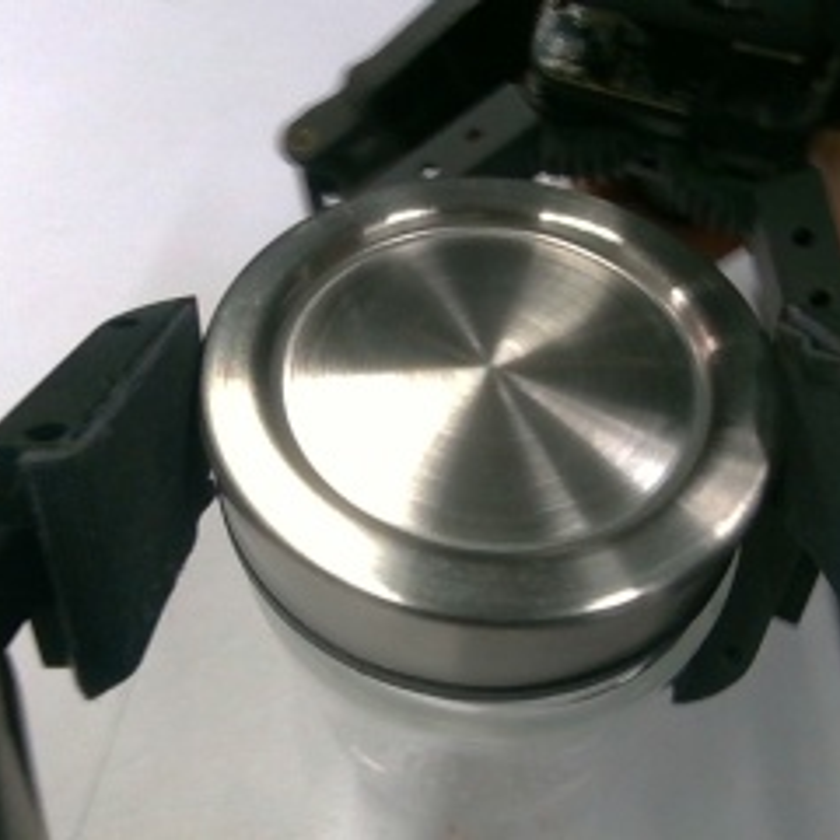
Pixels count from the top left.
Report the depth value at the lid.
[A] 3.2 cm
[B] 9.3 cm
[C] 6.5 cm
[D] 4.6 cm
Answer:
B
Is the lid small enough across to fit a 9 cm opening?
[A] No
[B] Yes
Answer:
B
